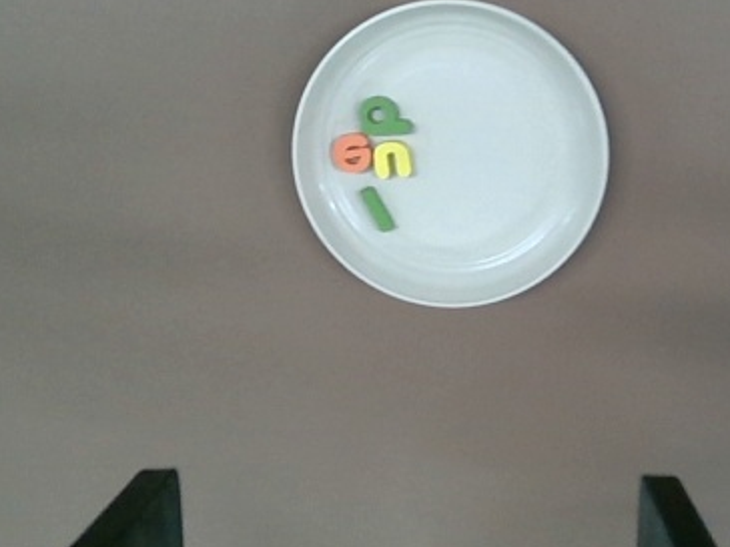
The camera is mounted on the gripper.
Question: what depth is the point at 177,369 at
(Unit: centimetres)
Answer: 60.1 centimetres.

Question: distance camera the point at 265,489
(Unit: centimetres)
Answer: About 62.5 centimetres.

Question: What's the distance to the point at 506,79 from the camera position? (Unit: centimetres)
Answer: Close to 47.4 centimetres.

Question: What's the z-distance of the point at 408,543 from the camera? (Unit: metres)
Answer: Close to 0.620 metres.

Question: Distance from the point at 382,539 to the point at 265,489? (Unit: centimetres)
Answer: roughly 9.8 centimetres

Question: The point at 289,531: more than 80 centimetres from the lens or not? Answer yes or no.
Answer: no

